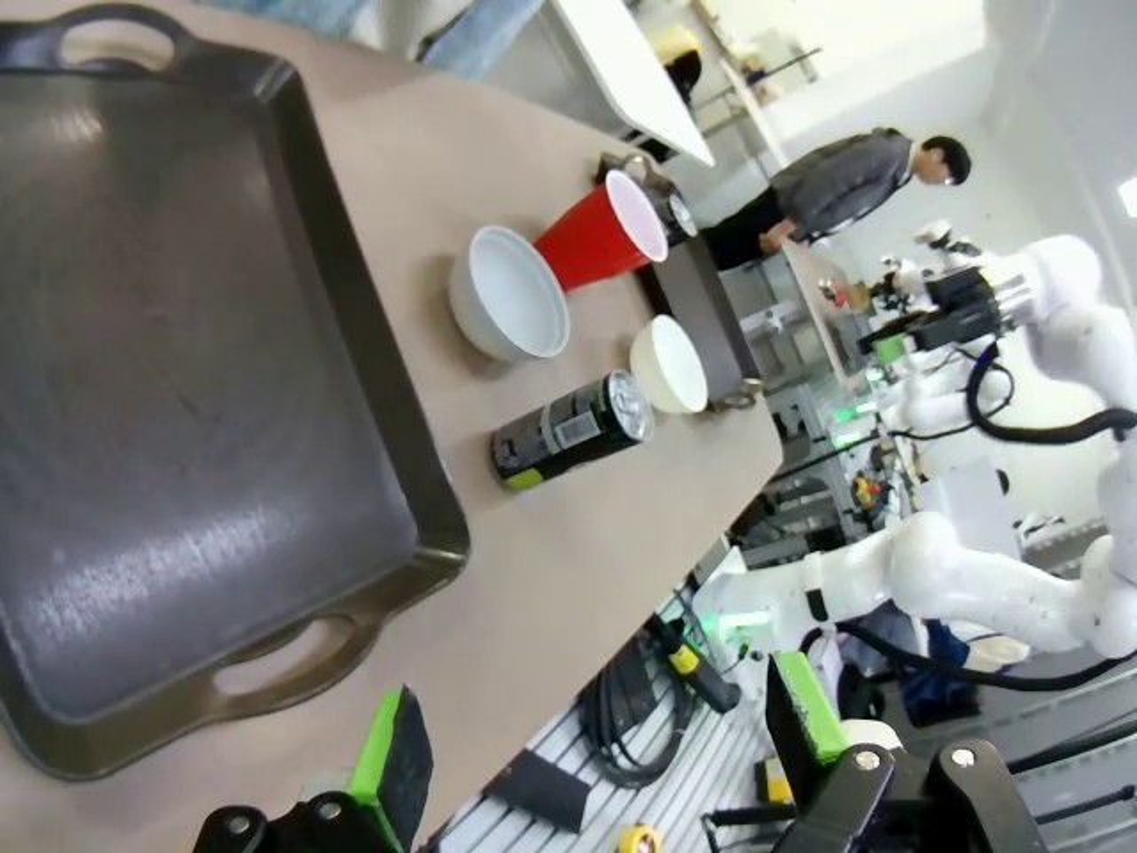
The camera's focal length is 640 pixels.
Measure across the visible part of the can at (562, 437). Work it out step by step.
Physical size ~ 12.1 cm
Endpoints: (497, 469), (646, 398)
Size in pixels = sqrt((646 - 497)**2 + (469 - 398)**2) = 165 px
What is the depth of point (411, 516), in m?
0.410
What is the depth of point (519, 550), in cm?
48.8
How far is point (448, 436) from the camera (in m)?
0.456
